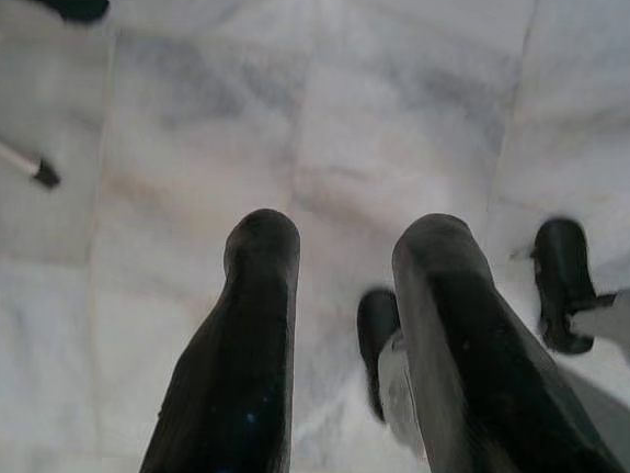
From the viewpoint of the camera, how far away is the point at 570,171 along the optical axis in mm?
581

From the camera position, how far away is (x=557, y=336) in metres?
0.58

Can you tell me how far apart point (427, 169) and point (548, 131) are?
170 millimetres

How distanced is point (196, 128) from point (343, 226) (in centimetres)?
23.4

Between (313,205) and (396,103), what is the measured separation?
17.2 centimetres

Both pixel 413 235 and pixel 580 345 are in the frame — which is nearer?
pixel 413 235

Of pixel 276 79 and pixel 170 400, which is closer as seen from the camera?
pixel 170 400

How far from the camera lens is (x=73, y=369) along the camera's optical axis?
61.2cm

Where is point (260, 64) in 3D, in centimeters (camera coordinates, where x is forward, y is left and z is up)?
(57.0, 7.1, 22.6)

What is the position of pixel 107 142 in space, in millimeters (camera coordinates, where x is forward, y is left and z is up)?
(576, 274, 125)

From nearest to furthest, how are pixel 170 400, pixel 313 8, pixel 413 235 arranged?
pixel 170 400
pixel 413 235
pixel 313 8

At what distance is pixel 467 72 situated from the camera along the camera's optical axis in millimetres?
571

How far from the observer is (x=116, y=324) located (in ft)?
1.98

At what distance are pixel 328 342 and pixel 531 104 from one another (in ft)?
1.38

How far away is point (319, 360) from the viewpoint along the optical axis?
0.60m

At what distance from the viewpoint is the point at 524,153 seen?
58.4cm

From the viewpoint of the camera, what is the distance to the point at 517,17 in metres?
0.57

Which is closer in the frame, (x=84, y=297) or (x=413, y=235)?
(x=413, y=235)

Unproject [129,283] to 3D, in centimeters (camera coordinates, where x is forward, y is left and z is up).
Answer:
(59.8, 25.2, -6.4)

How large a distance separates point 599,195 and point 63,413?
798 mm

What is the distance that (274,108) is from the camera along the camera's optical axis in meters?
0.58

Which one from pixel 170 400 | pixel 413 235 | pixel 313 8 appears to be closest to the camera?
pixel 170 400

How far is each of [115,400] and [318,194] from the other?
1.327 feet
